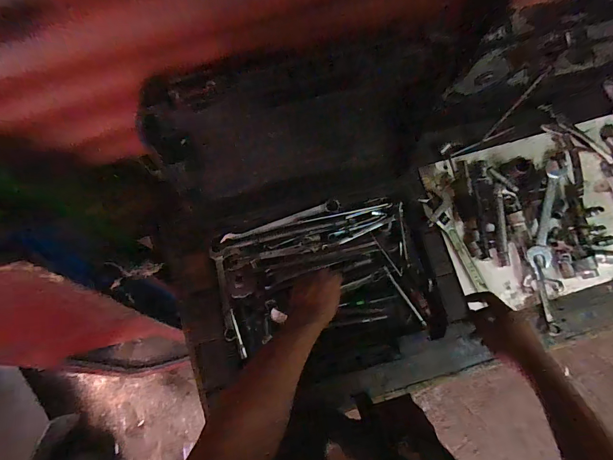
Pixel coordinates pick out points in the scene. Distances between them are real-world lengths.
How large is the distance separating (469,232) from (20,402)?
1.344 meters

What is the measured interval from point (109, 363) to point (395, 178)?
4.139 ft

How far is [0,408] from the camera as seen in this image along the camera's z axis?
982mm

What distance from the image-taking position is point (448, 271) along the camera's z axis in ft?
2.460

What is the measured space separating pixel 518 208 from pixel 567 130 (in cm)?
23.7

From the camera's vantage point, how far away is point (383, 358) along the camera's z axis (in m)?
0.719

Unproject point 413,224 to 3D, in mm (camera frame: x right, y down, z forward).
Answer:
(222, -12, 728)

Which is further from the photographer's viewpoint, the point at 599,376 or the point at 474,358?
the point at 599,376

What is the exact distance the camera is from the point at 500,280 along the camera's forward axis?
749mm

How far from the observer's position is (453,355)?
0.706 m

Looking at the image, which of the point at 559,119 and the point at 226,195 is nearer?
the point at 226,195

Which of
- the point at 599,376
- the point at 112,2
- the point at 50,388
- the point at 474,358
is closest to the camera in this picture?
the point at 112,2

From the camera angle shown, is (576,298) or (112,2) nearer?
(112,2)

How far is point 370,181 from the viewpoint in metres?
0.739

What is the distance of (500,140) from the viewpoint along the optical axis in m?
0.795

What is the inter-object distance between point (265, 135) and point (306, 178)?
0.119 meters

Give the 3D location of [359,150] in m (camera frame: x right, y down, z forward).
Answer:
(0.109, -0.166, 0.728)

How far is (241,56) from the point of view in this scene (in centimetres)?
63.1

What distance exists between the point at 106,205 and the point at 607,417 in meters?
1.905

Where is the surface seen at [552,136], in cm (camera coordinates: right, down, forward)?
(56.4, -21.6, 81.1)

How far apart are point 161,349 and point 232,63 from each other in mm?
1262

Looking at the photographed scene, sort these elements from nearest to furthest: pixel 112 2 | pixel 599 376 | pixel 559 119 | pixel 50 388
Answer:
pixel 112 2, pixel 559 119, pixel 50 388, pixel 599 376

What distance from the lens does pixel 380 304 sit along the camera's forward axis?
726 millimetres
